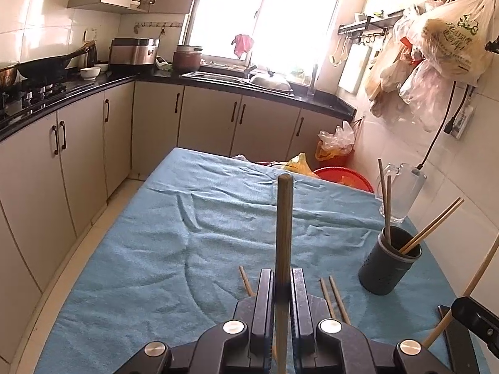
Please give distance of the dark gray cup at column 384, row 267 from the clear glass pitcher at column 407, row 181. ~32 centimetres.
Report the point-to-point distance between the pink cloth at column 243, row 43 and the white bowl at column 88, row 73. ~107 centimetres.
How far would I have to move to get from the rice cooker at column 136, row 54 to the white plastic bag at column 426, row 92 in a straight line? ~156 centimetres.
